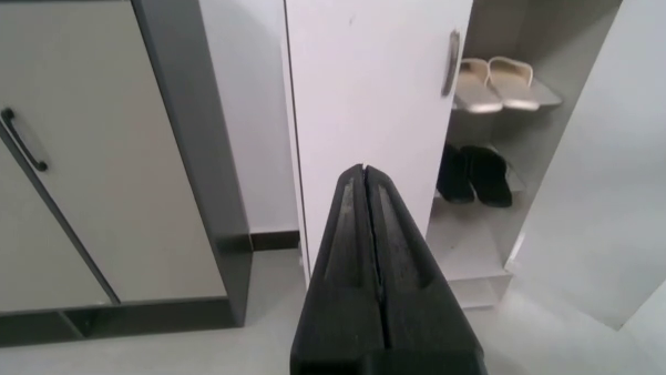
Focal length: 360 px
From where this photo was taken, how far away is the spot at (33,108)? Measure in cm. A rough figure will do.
51 cm
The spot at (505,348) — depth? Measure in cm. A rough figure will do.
88 cm
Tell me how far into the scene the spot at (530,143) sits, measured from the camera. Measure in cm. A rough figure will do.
75 cm
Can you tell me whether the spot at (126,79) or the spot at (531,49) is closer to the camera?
The spot at (126,79)
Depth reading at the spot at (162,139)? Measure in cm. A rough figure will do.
55 cm
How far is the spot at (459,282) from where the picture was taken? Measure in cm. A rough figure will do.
97 cm
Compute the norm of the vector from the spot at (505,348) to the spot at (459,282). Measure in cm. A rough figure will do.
19 cm
